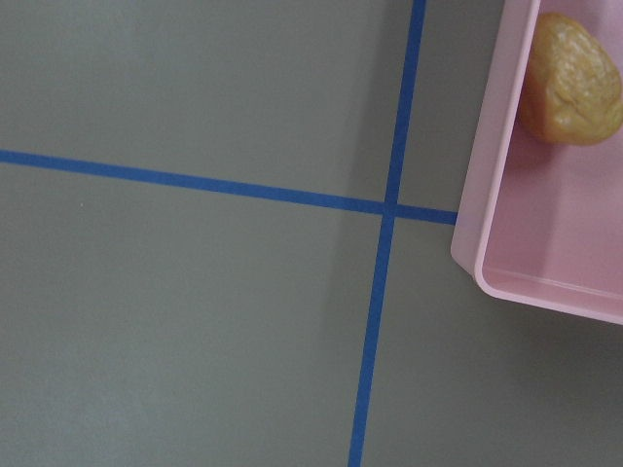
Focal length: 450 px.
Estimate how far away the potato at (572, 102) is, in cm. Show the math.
Physical span: about 7.1 cm
Edges: (565, 144), (586, 32)
Span in pixels = sqrt((586 - 565)^2 + (144 - 32)^2) = 114 px
Depth = focal length * physical span / span in pixels = 450 * 7.1 / 114 = 28.0 cm
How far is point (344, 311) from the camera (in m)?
0.358
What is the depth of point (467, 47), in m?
0.344
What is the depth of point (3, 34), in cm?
37.0
